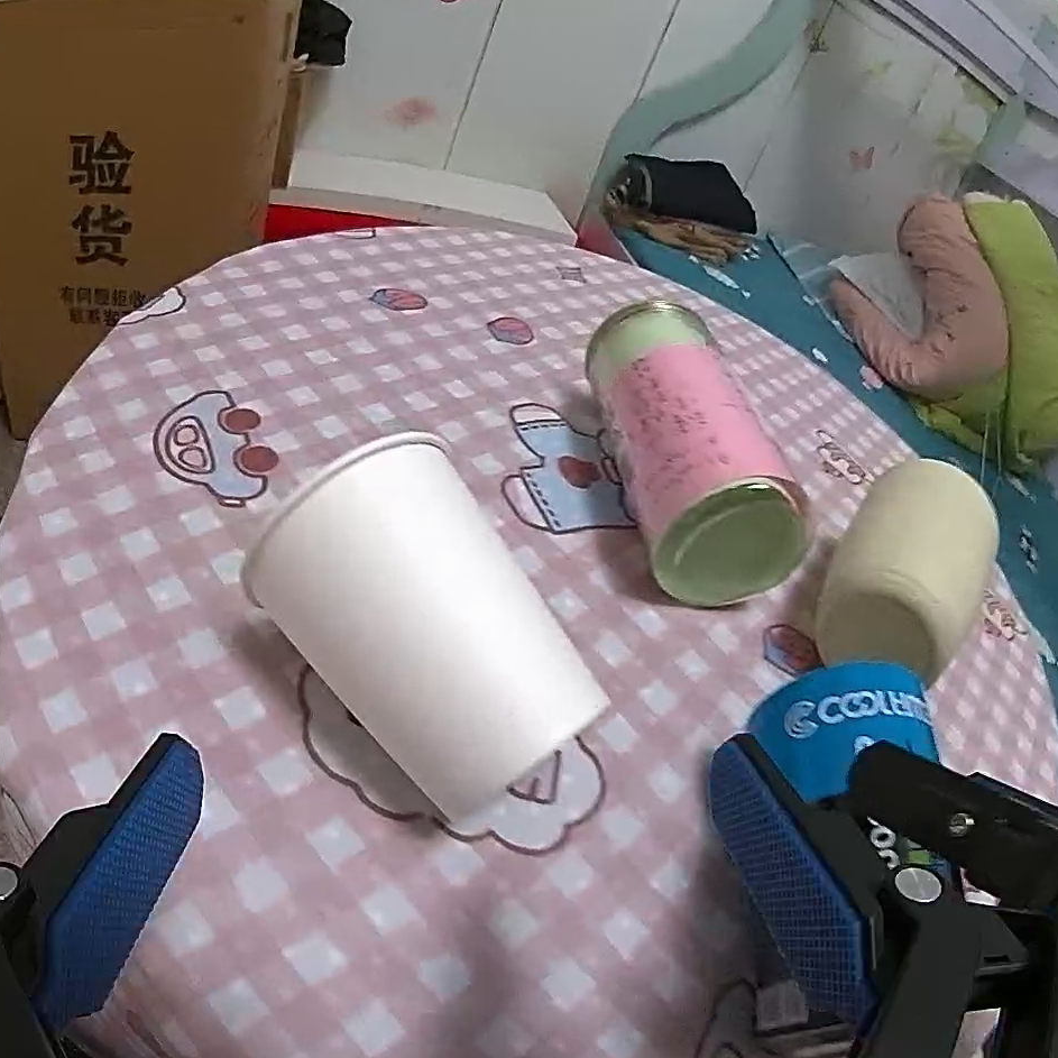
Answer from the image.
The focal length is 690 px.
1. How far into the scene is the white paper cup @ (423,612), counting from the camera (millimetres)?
159 mm
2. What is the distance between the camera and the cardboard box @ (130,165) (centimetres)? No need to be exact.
78 cm
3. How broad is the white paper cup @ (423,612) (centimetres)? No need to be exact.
6 cm
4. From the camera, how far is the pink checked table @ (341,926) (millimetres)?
155 mm
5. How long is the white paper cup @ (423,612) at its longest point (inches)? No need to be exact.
3 in
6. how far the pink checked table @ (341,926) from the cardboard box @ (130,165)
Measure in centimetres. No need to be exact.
99 cm
